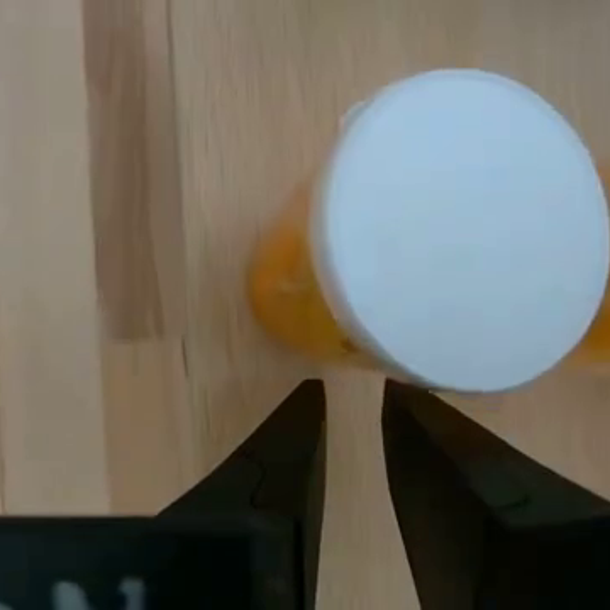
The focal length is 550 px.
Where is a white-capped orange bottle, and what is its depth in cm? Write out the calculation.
Location: (431, 263)
Endpoints: (327, 161), (580, 337)
Size in the image = sqrt((580 - 327)^2 + (337 - 161)^2) = 308 px
Actual size ≈ 4.4 cm
Depth = focal length * actual size / size in the image = 550 * 4.4 / 308 = 7.9 cm
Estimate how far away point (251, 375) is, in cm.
13.1
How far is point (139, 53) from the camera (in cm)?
27.3
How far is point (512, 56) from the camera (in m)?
0.158
